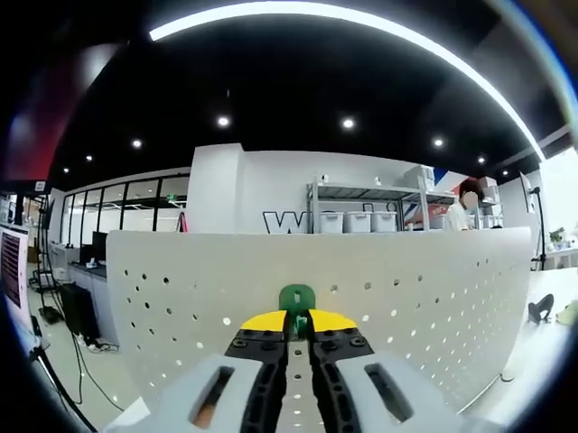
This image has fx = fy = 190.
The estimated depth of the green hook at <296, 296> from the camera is 0.12 metres.
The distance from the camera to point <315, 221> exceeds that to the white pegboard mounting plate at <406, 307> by 1.82 metres.
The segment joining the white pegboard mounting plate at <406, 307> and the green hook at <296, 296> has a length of 0.09 metres.
